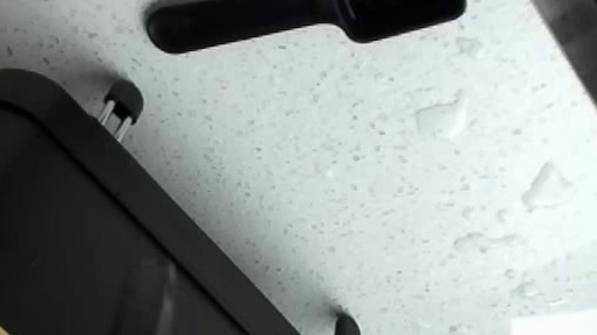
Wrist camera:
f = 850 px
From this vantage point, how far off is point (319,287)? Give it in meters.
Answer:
0.496 meters
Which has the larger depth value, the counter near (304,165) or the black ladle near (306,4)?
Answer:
the counter
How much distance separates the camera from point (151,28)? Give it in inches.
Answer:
16.2 inches
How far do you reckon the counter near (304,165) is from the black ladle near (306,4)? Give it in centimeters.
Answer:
9.8 centimeters
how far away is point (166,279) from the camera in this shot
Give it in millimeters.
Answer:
146 millimeters
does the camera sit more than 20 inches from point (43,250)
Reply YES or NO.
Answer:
NO
